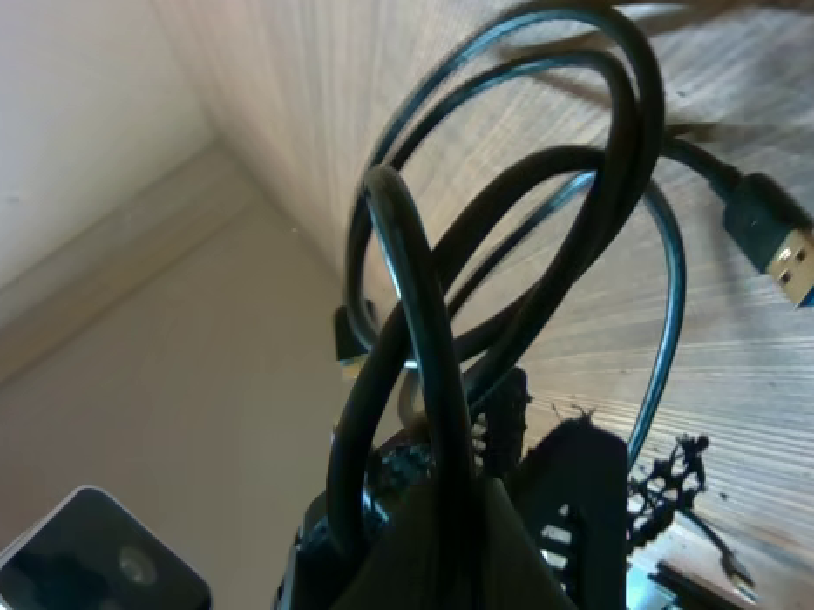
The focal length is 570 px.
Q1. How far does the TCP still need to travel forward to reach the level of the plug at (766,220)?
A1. Approx. 5.6 cm

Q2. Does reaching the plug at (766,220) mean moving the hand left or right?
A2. Right

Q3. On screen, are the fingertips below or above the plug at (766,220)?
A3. Below

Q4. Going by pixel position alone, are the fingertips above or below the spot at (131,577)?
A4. Above

